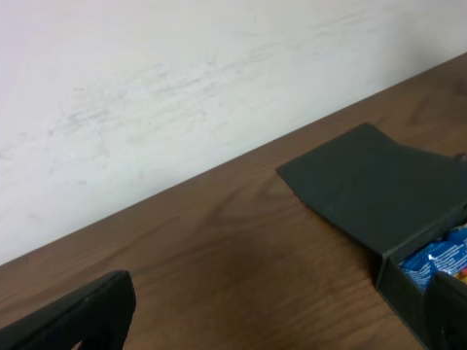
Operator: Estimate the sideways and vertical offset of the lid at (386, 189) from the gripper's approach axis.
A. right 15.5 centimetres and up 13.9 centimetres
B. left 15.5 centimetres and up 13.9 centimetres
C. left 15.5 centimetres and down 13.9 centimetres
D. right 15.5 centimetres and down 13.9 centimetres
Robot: D.
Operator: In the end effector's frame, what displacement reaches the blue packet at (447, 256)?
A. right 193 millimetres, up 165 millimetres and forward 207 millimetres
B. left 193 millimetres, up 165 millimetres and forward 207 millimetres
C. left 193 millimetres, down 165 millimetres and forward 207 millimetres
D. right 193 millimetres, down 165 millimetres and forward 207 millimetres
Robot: D.
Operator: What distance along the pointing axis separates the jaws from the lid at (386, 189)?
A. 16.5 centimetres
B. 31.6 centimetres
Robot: B.
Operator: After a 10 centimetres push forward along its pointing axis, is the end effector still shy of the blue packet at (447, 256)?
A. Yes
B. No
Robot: A.
